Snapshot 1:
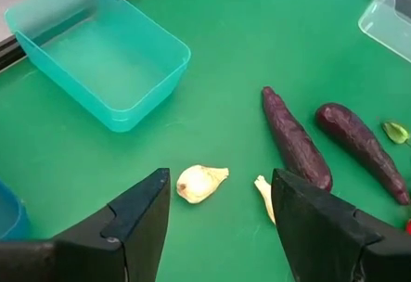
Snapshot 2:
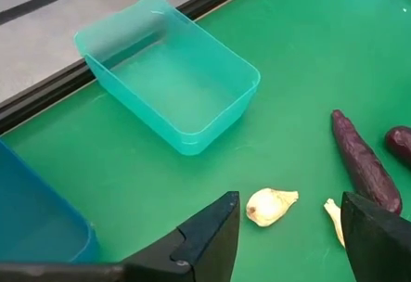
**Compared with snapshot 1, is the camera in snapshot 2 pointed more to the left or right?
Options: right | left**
left

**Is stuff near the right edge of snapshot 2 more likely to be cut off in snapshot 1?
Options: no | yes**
no

